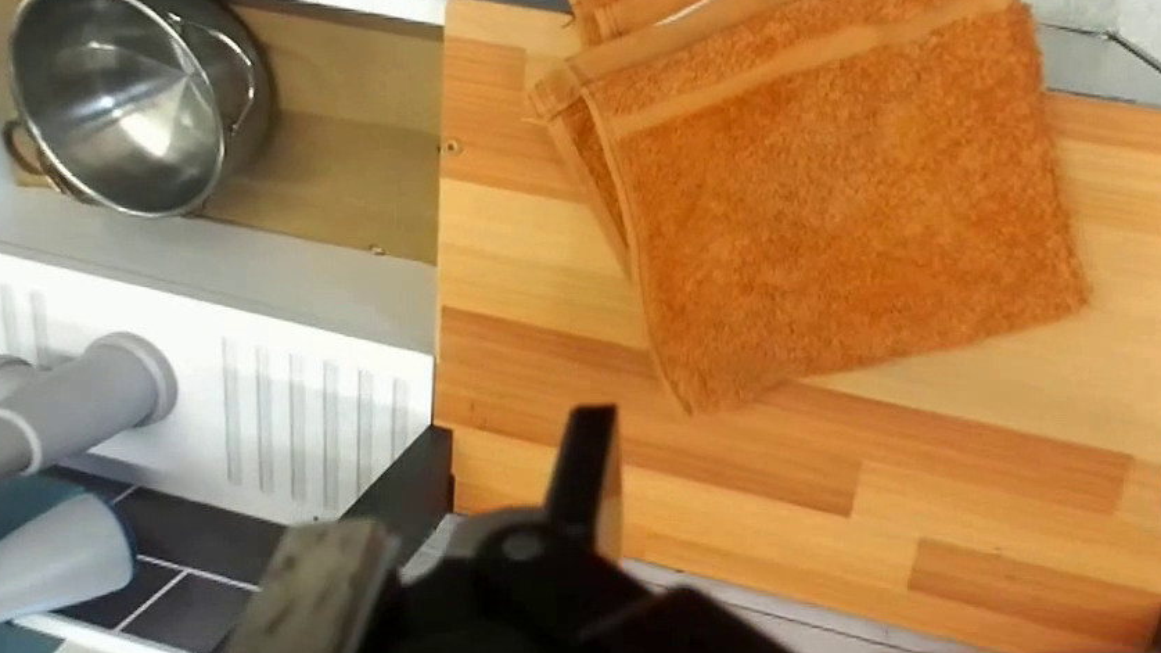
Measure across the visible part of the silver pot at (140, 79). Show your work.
Actual size ≈ 13.8 cm
Edge pixels: (14, 96), (272, 96)
Size in pixels = 272 - 14 = 258 px
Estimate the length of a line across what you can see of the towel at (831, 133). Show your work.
Actual size ≈ 17.9 cm
Edge pixels: (588, 200), (1041, 77)
Size in pixels = √((1041 - 588)² + (200 - 77)²) = 469 px
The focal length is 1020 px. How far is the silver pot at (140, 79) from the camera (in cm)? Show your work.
Distance from the camera = focal length × actual size / size in pixels = 1020 × 13.8 / 258 = 54.6 cm
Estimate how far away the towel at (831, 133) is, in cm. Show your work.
Distance from the camera = focal length × actual size / size in pixels = 1020 × 17.9 / 469 = 38.9 cm
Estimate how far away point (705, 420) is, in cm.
45.5
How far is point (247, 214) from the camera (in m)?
0.574
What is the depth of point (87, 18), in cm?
52.3
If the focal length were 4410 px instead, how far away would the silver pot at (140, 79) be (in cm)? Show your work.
Distance from the camera = focal length × actual size / size in pixels = 4410 × 13.8 / 258 = 235.9 cm
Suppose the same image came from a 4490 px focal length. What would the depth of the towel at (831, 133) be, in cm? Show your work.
Distance from the camera = focal length × actual size / size in pixels = 4490 × 17.9 / 469 = 171.4 cm
